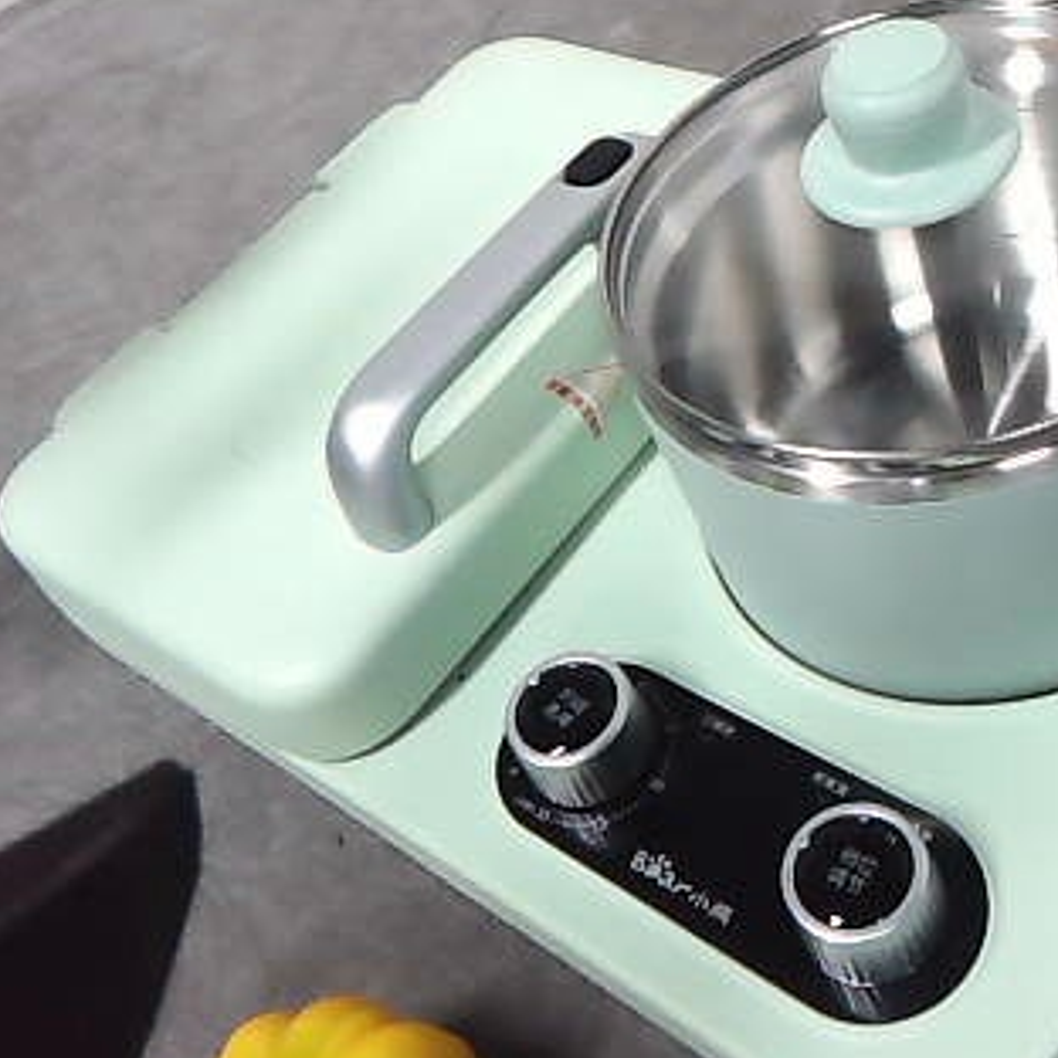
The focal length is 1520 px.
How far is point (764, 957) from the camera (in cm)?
33.9
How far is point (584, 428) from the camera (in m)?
0.431
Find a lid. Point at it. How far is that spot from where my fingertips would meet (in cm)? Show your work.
Where the fingertips would meet: pixel (731, 806), depth ≈ 12.3 cm
Lid: pixel (937, 249), depth ≈ 34.8 cm
Ahead = object depth − fingertip depth = 34.8 − 12.3 = 22.5 cm
Right of the fingertips ≈ 4.9 cm
Down from the fingertips ≈ -7.3 cm
Straight-line distance = √(ahead² + right² + down²) = √(22.5² + 4.9² + (-7.3)²) = 24.2 cm
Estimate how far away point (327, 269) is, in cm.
49.4
